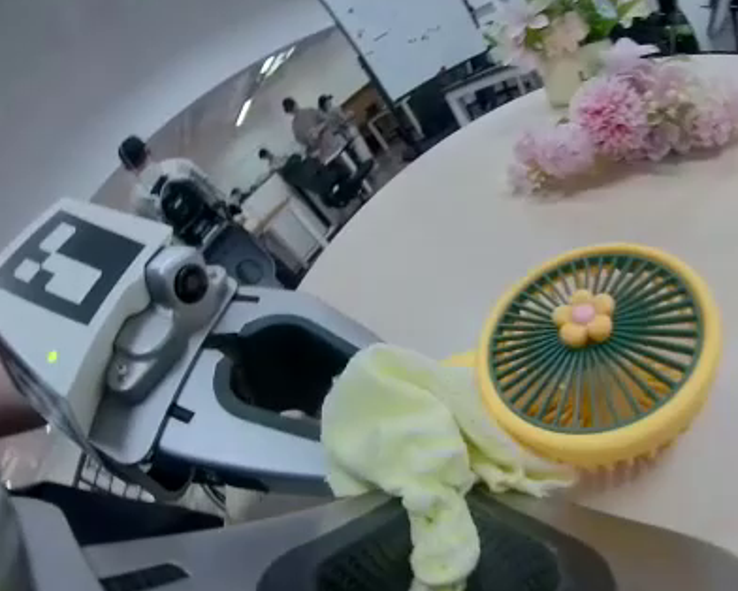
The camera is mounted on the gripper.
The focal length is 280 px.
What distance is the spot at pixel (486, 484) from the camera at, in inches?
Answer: 3.2 inches
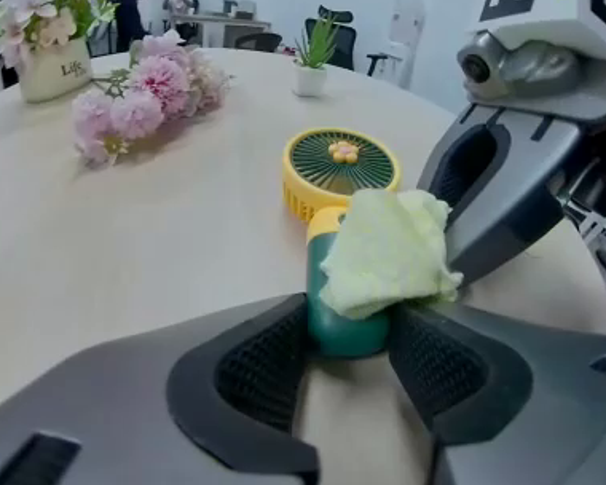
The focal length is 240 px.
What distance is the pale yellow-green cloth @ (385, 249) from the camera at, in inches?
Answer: 3.4 inches
